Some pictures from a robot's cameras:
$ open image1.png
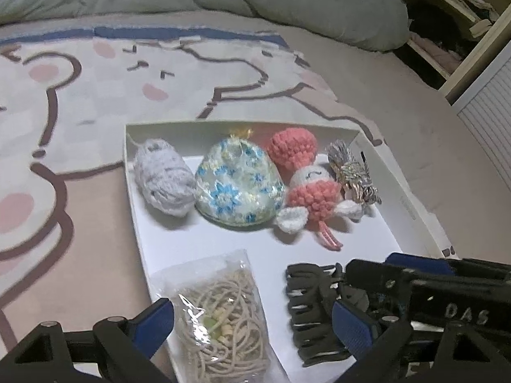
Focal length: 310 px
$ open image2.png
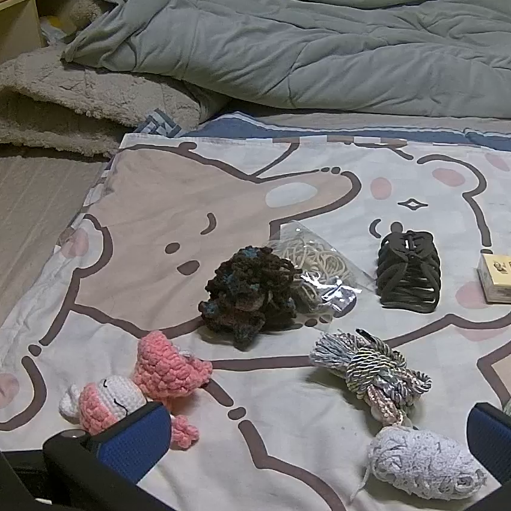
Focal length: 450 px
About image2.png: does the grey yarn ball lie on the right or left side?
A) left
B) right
B
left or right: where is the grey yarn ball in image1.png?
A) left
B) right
A
